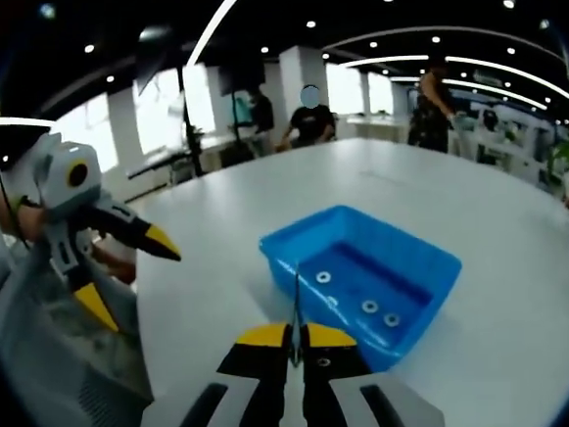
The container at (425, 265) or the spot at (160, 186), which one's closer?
The container at (425, 265).
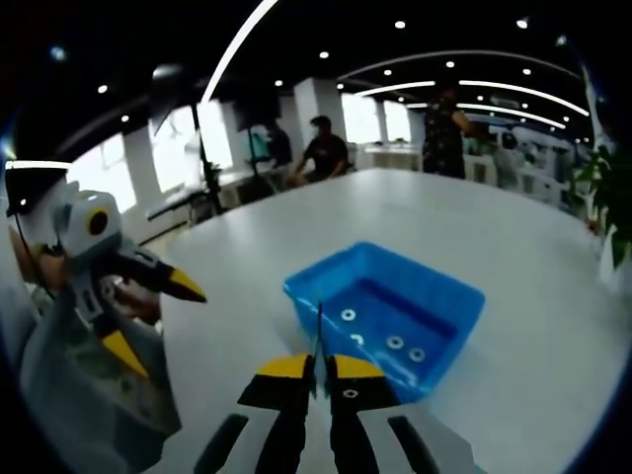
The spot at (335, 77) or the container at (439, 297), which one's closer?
The container at (439, 297).
